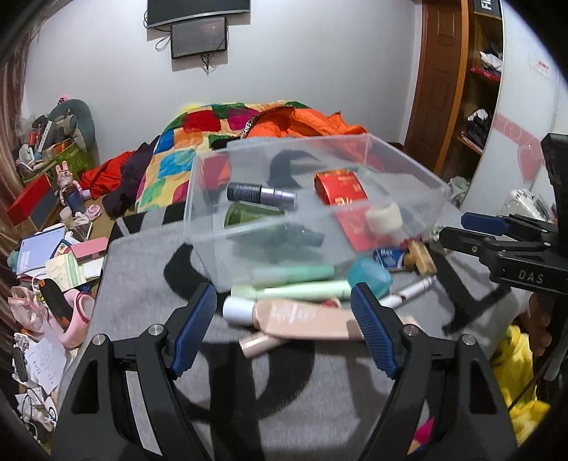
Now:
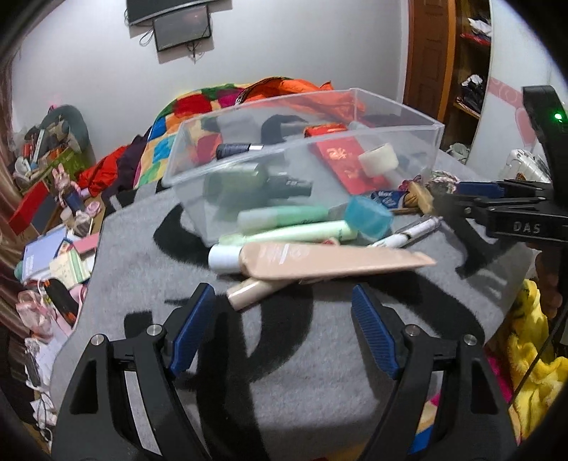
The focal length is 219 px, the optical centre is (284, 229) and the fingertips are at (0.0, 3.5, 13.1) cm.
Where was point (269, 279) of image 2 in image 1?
[279, 336]
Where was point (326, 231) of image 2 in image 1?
[330, 291]
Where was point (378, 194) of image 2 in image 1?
[380, 252]
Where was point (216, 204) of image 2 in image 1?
[227, 251]
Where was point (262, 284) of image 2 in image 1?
[271, 339]
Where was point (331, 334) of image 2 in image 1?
[328, 383]
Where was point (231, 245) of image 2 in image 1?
[244, 298]
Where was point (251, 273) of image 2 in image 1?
[262, 330]
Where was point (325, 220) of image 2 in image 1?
[330, 279]
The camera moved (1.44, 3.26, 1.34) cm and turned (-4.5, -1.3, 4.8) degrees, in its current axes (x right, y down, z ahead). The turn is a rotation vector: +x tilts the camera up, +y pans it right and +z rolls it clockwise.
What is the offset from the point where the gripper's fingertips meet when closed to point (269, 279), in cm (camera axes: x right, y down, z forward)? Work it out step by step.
Same point in image 1: (279, 336)
Lens distortion: too large to triangulate
Estimated depth ≈ 13.2 cm
Right of the camera = (x - centre x) * depth / focal length = (269 - 284) * 13.2 / 219 = -0.9 cm
Down from the camera = (y - centre y) * depth / focal length = (279 - 229) * 13.2 / 219 = 3.0 cm
Offset = (right, down, depth) - fingertips = (-0.9, 3.0, 13.2) - (0.0, 3.5, 13.1) = (-0.9, -0.5, 0.1) cm
If I closed now, would that point be between the fingertips? yes
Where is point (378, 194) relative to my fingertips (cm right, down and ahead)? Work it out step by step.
Same point in image 1: (380, 252)
Lens distortion: too large to triangulate
Estimated depth ≈ 19.8 cm
Right of the camera ≈ 9.2 cm
Down from the camera ≈ -3.4 cm
Offset = (right, down, depth) - fingertips = (9.2, -3.4, 19.8) - (0.0, 3.5, 13.1) = (9.2, -6.9, 6.7) cm
If I closed now, would that point be between the fingertips? no
